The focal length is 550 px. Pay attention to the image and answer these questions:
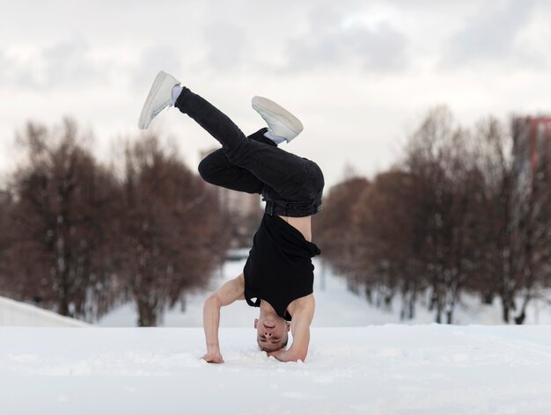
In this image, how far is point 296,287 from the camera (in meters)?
3.95

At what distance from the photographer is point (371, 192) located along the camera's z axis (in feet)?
119

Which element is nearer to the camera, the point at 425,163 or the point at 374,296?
the point at 425,163

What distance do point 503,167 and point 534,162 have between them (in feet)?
8.77

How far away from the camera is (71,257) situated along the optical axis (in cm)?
2347

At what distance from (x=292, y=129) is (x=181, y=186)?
2560 centimetres

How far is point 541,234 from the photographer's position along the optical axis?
22234 millimetres

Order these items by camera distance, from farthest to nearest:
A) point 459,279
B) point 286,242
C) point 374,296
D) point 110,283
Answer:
point 374,296
point 110,283
point 459,279
point 286,242

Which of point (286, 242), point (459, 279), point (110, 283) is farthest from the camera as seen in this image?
point (110, 283)

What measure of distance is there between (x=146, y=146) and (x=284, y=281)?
2219cm

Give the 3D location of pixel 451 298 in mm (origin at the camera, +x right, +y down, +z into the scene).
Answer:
(7175, 3704, 22391)

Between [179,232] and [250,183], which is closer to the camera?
[250,183]

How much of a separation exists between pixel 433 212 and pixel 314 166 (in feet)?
67.2

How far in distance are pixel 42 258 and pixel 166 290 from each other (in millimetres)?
5163

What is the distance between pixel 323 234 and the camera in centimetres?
4953

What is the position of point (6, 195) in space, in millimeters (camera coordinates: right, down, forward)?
(-14152, -625, 28984)

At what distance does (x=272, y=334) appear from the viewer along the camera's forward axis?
3.99 metres

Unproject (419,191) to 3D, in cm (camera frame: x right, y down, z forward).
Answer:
(621, -70, 2378)

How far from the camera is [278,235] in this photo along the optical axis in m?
3.97

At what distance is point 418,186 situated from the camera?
78.2ft

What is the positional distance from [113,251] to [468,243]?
1558 centimetres

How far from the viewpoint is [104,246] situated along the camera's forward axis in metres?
25.0

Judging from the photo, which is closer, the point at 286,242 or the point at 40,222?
the point at 286,242
